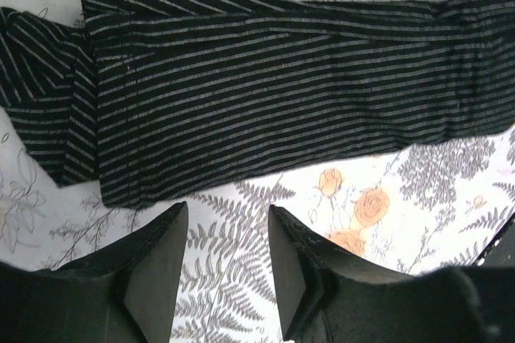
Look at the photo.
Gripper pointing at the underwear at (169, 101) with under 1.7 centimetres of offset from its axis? No
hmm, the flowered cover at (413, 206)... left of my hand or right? Right
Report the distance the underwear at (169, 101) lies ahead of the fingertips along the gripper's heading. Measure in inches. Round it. 2 inches
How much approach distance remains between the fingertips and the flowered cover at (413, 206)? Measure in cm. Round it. 4 centimetres
